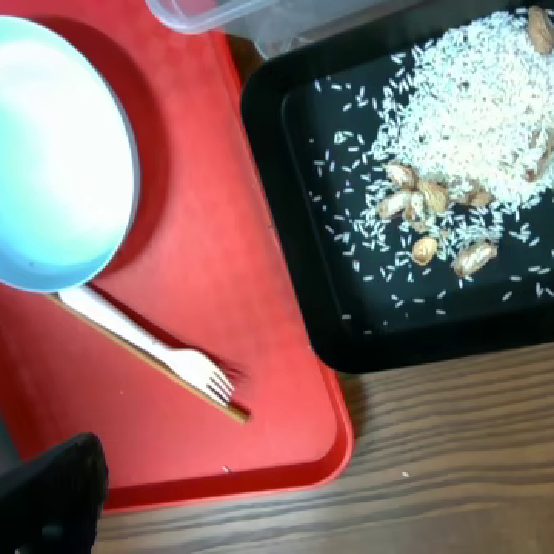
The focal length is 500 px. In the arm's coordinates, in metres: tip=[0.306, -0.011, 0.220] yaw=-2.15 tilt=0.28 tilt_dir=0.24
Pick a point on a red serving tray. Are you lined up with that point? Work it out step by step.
Red serving tray: at (197, 274)
Going straight down, the gripper lands at: (421, 247)
Error right in the image ~ -0.156 m
Error up in the image ~ -0.028 m
Image right, in the arm's axes = (cos(yaw), sin(yaw)) = (cos(-2.15), sin(-2.15)) = (-0.547, -0.837)
Image up, in the arm's axes = (-sin(yaw), cos(yaw)) = (0.837, -0.547)
Move = error right * image right + error up * image up = -0.156 * (-0.547, -0.837) + (-0.028) * (0.837, -0.547) = (0.062, 0.146) m
New position = tip + move = (0.306, -0.011) + (0.062, 0.146) = (0.368, 0.135) m
Length of the move = sqrt(0.062**2 + 0.146**2) = 0.159 m
Lined up (within 0.02 m)? 0.159 >= 0.02, so no
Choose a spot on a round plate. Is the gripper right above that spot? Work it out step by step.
Round plate: at (22, 137)
Going straight down, the gripper lands at: (421, 247)
Error right in the image ~ -0.286 m
Error up in the image ~ 0.067 m
Image right, in the arm's axes = (cos(yaw), sin(yaw)) = (cos(-2.15), sin(-2.15)) = (-0.547, -0.837)
Image up, in the arm's axes = (-sin(yaw), cos(yaw)) = (0.837, -0.547)
Move = error right * image right + error up * image up = -0.286 * (-0.547, -0.837) + 0.067 * (0.837, -0.547) = (0.213, 0.203) m
New position = tip + move = (0.306, -0.011) + (0.213, 0.203) = (0.519, 0.192) m
Length of the move = sqrt(0.213**2 + 0.203**2) = 0.294 m
Lined up (within 0.02 m)? 0.294 >= 0.02, so no
